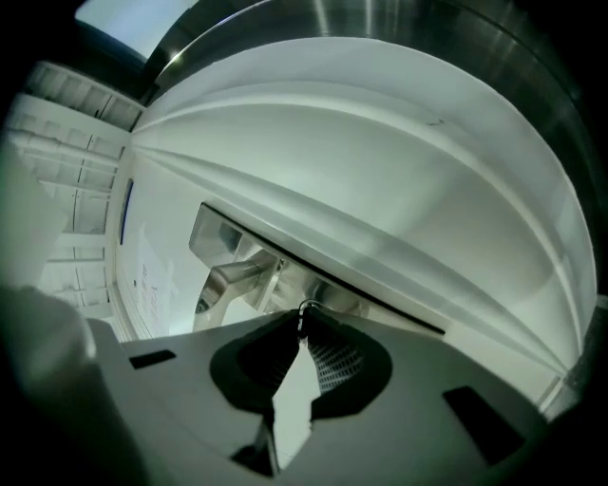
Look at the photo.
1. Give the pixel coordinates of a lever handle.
(237, 277)
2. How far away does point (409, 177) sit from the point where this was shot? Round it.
The camera is 0.07 m from point (409, 177).
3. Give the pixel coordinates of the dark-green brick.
No dark-green brick in view, so I can't say.
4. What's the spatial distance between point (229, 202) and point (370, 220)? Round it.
~0.12 m
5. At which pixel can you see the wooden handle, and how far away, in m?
This image doesn't seem to have a wooden handle in it.
